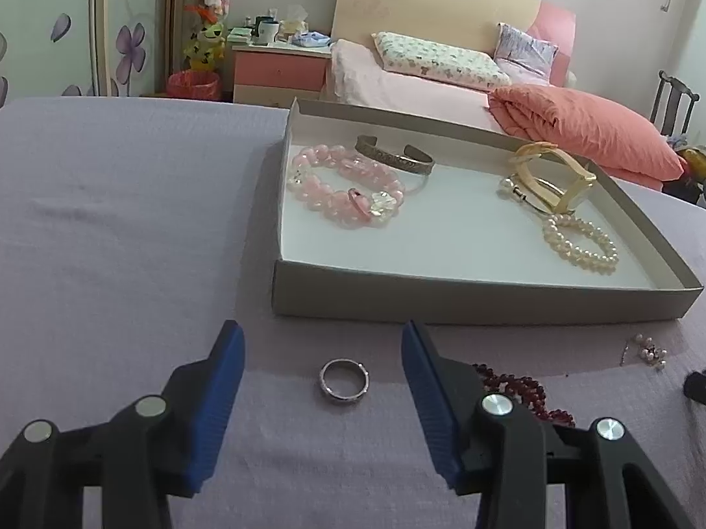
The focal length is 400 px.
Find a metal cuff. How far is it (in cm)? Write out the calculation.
Location: (414, 162)
Edge pixels: (355, 145), (434, 164)
Size in the image = √((434 − 355)² + (164 − 145)²) = 81 px
Physical size ≈ 6.4 cm
Depth = focal length × physical size ÷ size in the image = 400 × 6.4 ÷ 81 = 31.6 cm
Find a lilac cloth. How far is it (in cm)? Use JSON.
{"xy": [74, 253], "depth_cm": 19.6}
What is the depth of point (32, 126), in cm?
30.8
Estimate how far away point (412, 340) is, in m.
0.101
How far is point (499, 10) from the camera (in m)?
1.854
